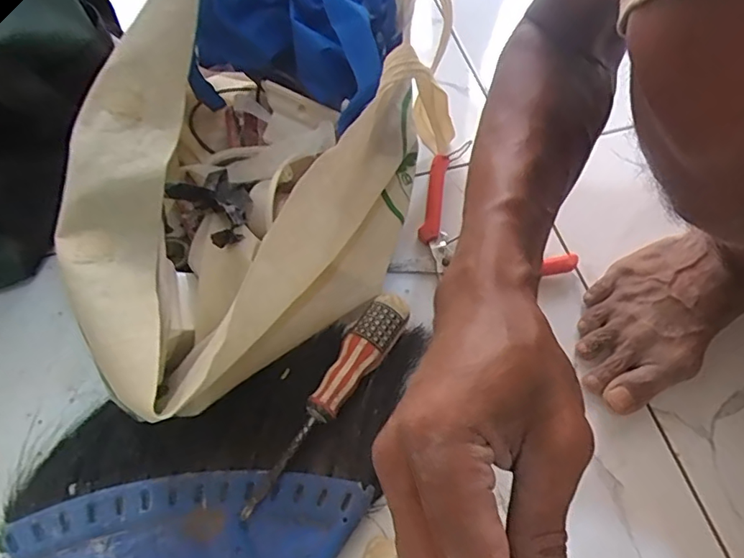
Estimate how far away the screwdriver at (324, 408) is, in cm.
40.7
